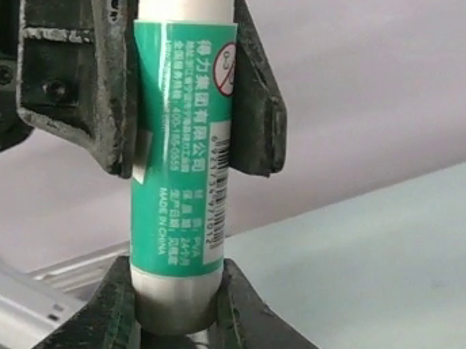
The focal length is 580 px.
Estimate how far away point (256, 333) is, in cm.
9.4
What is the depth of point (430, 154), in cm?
76.6
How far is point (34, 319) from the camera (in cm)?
46.0
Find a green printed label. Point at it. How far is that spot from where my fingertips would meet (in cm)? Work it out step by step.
Where the fingertips would meet: pixel (178, 271), depth ≈ 14.9 cm
Green printed label: pixel (186, 49), depth ≈ 10.1 cm
Forward = object depth − fingertip depth = 10.1 − 14.9 = -4.8 cm
Right of the fingertips ≈ 0.1 cm
Down from the fingertips ≈ -4.4 cm
Straight-line distance = √(forward² + right² + down²) = √((-4.8)² + 0.1² + (-4.4)²) = 6.5 cm
